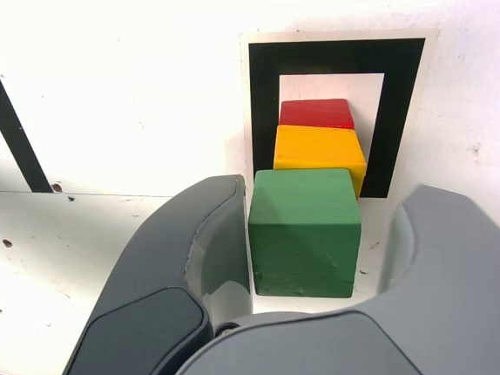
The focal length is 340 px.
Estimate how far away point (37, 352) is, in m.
0.46
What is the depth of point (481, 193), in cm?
23.6
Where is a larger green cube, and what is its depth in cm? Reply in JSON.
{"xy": [304, 217], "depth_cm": 12.2}
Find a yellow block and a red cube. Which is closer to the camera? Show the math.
Yellow block: at (304, 147), depth ≈ 16.3 cm
Red cube: at (325, 112), depth ≈ 19.4 cm
Compare the depths: 16.3 < 19.4
Answer: yellow block
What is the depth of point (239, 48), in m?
0.20
